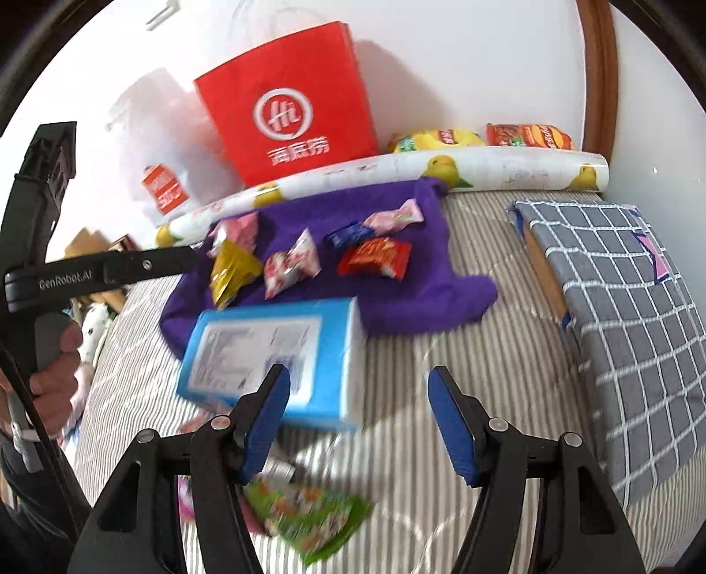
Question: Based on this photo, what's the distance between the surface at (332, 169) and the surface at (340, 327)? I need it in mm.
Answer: Roughly 253 millimeters.

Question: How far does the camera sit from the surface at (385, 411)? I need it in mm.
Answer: About 203 millimeters from the camera.

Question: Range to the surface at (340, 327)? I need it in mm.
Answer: I'd estimate 187 millimeters.

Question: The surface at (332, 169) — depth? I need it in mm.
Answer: 341 millimeters, roughly.

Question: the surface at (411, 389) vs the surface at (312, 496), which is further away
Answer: It would be the surface at (411, 389).

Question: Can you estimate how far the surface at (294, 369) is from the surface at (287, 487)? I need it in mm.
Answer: Best guess: 83 millimeters.

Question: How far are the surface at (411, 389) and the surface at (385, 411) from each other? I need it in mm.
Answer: Around 27 millimeters, point to point.

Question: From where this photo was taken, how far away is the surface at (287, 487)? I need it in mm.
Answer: Looks like 145 millimeters.

